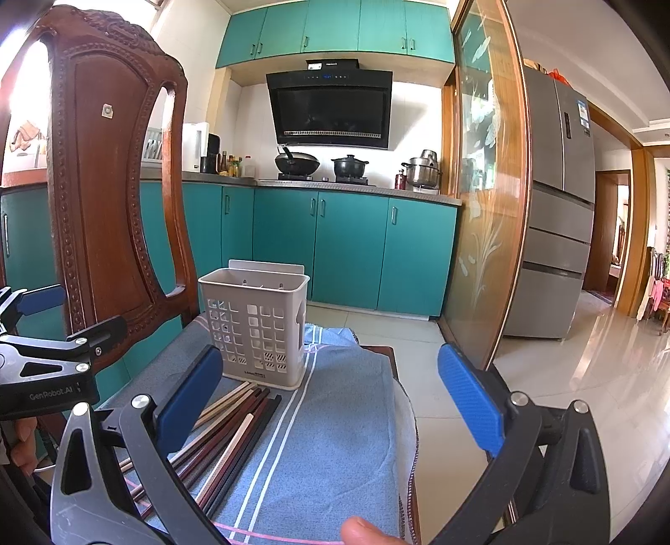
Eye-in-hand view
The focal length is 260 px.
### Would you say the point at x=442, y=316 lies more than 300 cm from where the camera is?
nope

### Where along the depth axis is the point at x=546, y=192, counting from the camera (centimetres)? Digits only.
111.7

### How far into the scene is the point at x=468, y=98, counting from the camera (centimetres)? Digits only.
119.3

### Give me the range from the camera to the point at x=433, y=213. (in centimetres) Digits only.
144.6

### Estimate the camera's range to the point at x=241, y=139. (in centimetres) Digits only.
201.6

